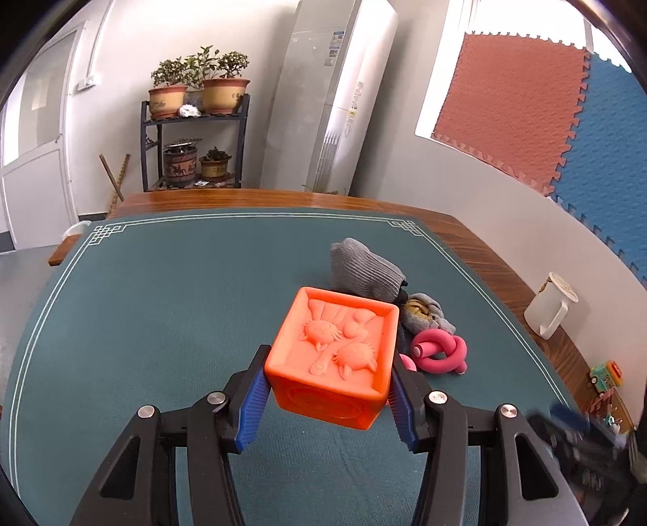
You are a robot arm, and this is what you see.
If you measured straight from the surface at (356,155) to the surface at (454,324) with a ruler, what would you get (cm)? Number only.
116.5
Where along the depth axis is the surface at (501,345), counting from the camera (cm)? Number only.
29.5
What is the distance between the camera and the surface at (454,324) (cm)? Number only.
31.3
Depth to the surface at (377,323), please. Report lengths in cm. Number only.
11.3
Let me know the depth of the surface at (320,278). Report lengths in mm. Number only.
333
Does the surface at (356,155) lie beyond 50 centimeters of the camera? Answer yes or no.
Yes.
